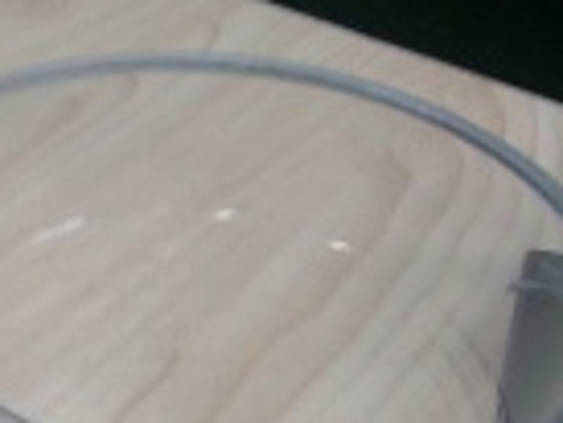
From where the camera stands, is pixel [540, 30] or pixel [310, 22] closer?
pixel [310, 22]
